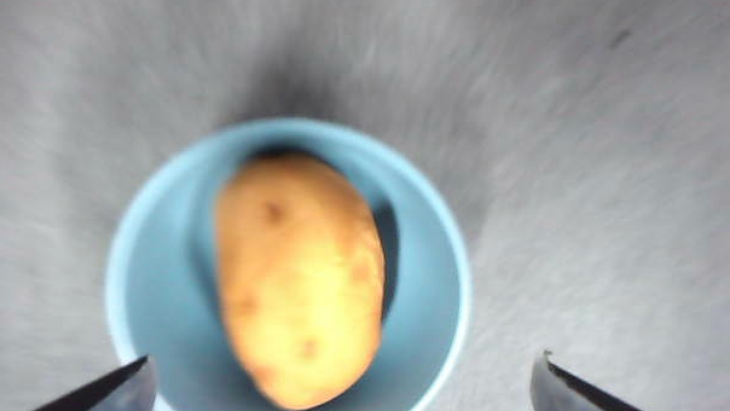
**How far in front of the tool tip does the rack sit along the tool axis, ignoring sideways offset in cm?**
Rack not found.

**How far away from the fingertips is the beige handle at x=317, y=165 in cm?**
Beige handle not found.

